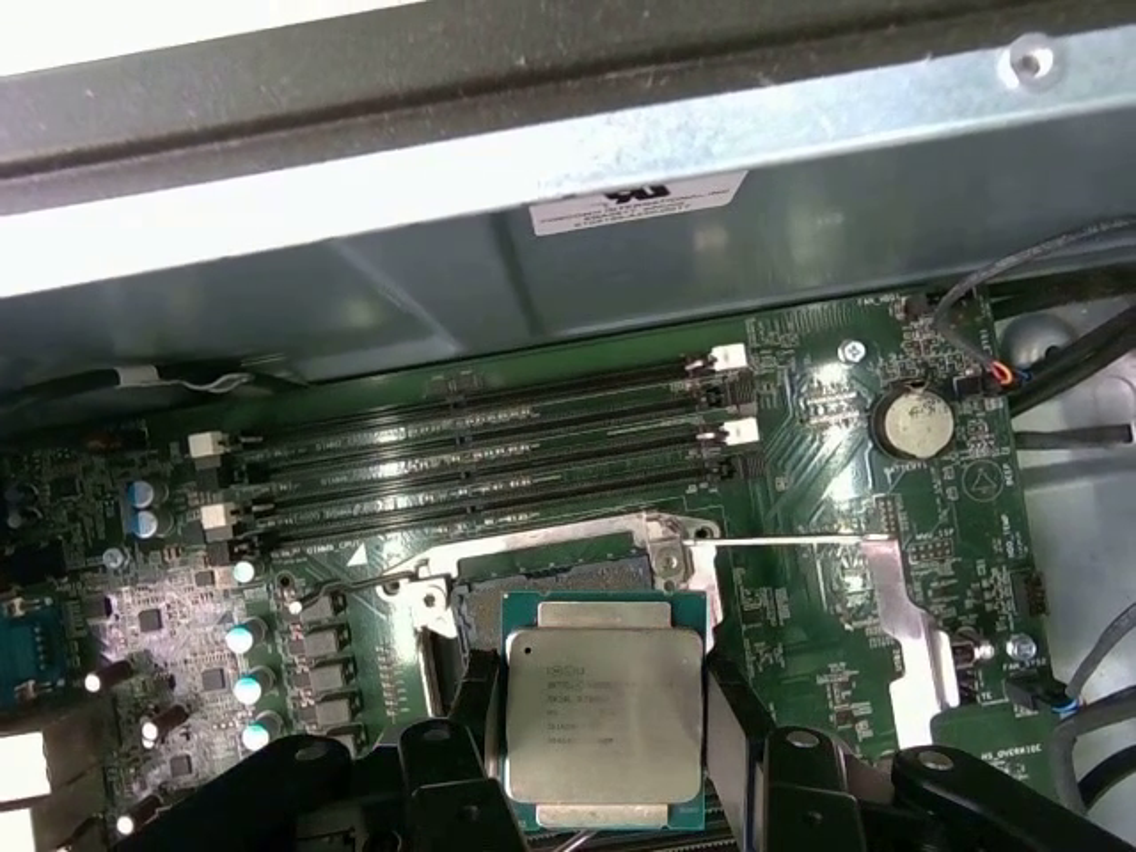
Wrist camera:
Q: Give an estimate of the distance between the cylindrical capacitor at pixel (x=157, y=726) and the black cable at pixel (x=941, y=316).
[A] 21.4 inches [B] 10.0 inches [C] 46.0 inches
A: B
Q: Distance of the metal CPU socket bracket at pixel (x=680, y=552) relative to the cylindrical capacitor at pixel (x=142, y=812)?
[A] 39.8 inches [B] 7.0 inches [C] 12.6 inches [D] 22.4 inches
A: B
